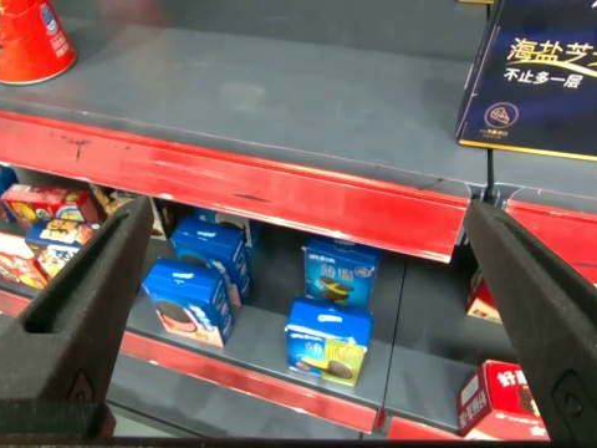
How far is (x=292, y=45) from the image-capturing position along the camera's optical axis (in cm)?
34.1

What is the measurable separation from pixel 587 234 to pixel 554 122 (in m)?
0.06

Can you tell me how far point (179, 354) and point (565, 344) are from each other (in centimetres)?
58.2

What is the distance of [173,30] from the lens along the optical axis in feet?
1.21

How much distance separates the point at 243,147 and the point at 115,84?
0.13m

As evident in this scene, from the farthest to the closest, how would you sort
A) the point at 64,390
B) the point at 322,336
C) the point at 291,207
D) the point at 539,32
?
the point at 322,336 > the point at 291,207 > the point at 539,32 > the point at 64,390

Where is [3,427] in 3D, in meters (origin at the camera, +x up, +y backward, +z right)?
(-0.030, -0.058, -0.043)

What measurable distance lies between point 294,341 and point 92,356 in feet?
1.44

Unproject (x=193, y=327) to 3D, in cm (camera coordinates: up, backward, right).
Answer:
(-14.2, -56.0, -14.5)

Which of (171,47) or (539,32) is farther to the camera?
(171,47)

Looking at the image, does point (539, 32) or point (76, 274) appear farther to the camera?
point (539, 32)

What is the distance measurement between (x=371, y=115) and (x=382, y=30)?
0.409 ft

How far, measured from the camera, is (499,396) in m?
0.45

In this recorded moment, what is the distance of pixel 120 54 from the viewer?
0.34m

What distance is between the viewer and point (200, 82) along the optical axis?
12.11 inches

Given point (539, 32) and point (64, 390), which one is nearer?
point (64, 390)

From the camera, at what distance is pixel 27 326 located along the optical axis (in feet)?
0.25

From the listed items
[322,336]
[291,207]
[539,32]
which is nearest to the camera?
[539,32]

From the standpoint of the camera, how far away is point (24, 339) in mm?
72

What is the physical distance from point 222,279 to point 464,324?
1.182 feet

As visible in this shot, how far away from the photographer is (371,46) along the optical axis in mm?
336

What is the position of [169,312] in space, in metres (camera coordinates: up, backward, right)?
(-0.119, -0.547, -0.174)

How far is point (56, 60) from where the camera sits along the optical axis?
0.31 metres
